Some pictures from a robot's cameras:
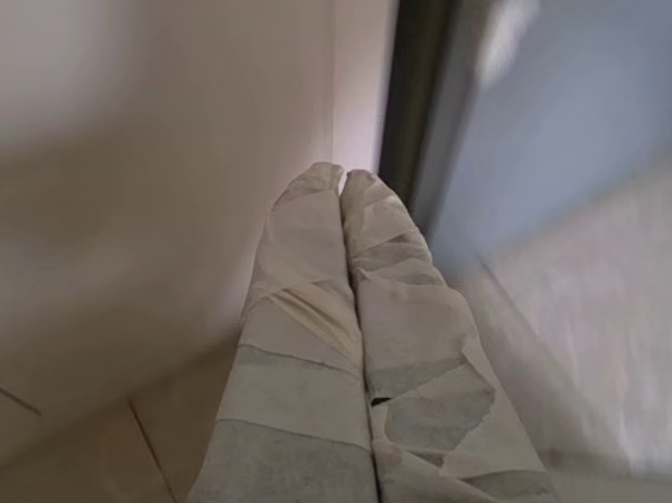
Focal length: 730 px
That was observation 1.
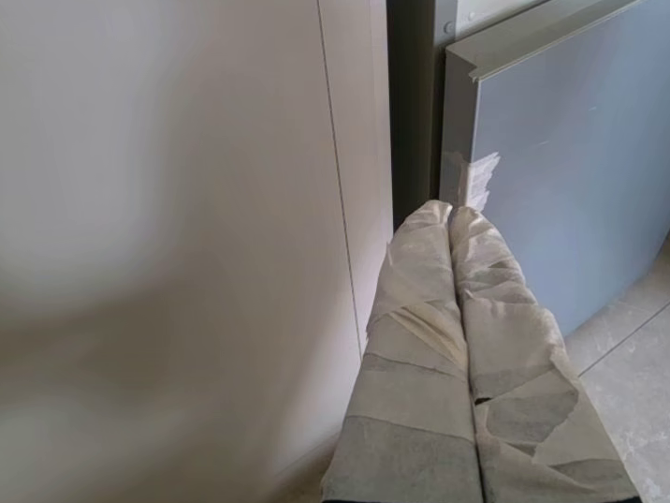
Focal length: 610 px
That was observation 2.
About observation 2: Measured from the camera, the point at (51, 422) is 61 cm away.
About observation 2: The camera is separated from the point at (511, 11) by 58 cm.
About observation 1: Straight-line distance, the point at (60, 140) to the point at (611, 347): 93 cm.
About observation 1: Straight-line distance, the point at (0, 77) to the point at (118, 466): 77 cm.
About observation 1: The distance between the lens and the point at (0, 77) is 46 cm.
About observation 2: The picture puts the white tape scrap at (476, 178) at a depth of 62 cm.
